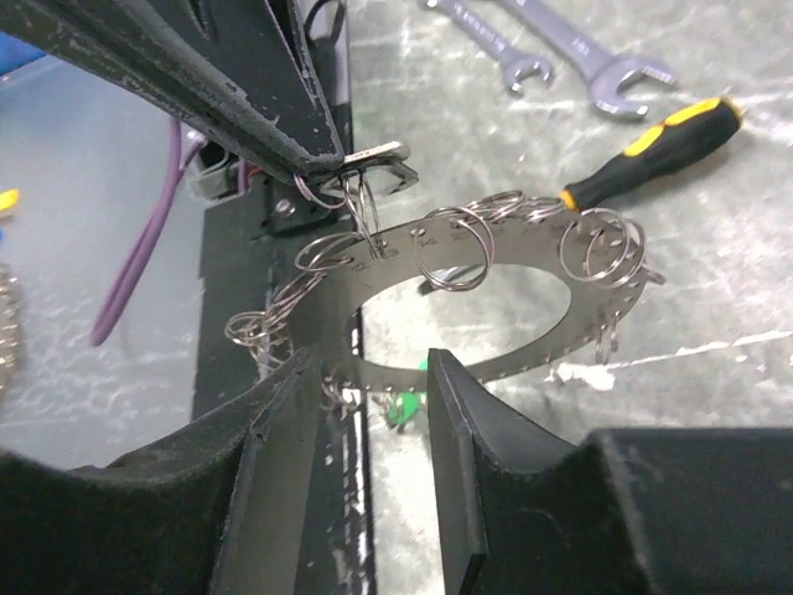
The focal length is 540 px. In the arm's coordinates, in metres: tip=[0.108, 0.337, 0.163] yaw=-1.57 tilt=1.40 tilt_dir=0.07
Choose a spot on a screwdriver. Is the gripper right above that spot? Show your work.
Screwdriver: pixel (653, 151)
Going straight down, the gripper lands at: (485, 470)
Offset right in the picture ≈ 0.112 m
Offset up in the picture ≈ 0.155 m
Picture right, in the arm's axes = (cos(yaw), sin(yaw)) = (cos(-1.57), sin(-1.57)) = (0.001, -1.000)
Picture up, in the arm's axes = (-sin(yaw), cos(yaw)) = (1.000, 0.001)
Move = offset right · picture right + offset up · picture up = 0.112 · (0.001, -1.000) + 0.155 · (1.000, 0.001) = (0.155, -0.112) m
Target = tip + move = (0.108, 0.337) + (0.155, -0.112) = (0.263, 0.225) m
Distance to move = √(0.155² + (-0.112)²) = 0.191 m
Lined up (within 0.02 m)? 0.191 ≥ 0.02, so no
